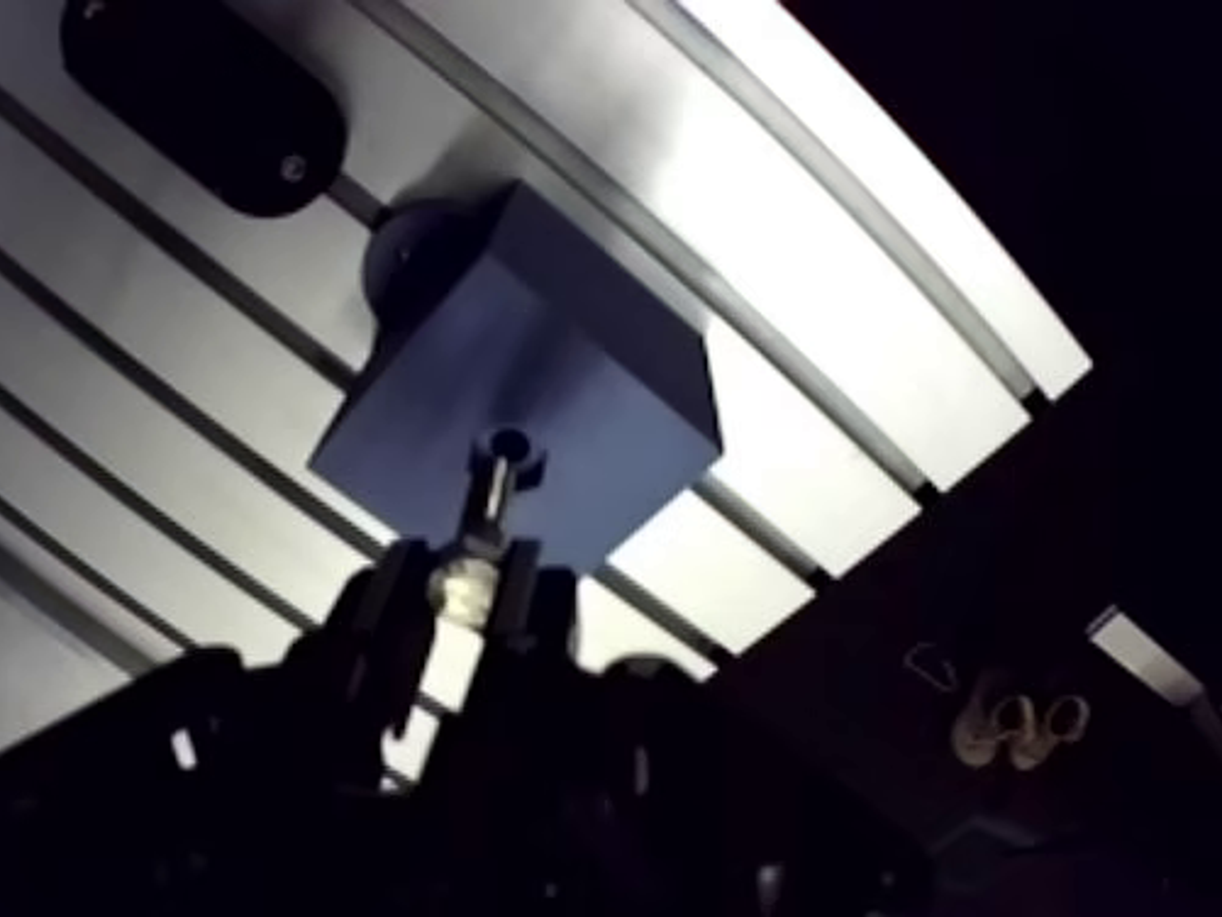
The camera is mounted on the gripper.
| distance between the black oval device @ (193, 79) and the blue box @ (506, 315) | 12.6 cm |
